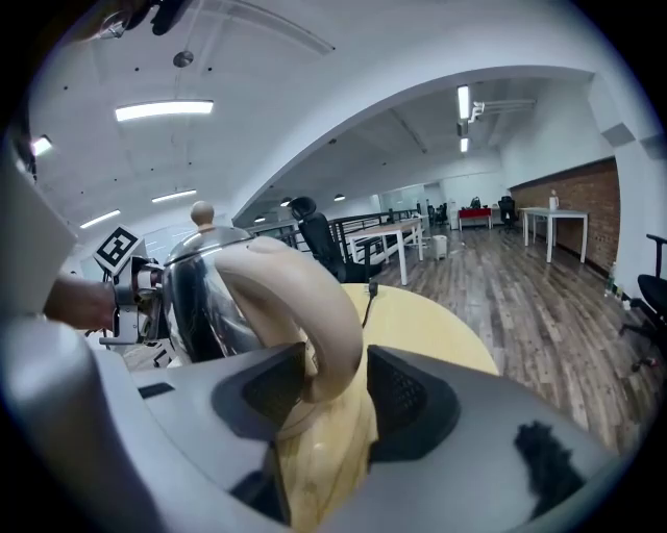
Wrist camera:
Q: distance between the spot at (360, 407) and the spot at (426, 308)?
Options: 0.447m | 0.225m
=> 0.225m
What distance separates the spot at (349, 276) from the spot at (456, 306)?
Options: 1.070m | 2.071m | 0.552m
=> 1.070m
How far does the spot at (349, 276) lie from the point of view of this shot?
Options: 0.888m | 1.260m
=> 1.260m
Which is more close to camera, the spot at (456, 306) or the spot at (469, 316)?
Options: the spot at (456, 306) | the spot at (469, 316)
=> the spot at (469, 316)
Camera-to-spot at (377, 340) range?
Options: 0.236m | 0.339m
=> 0.236m
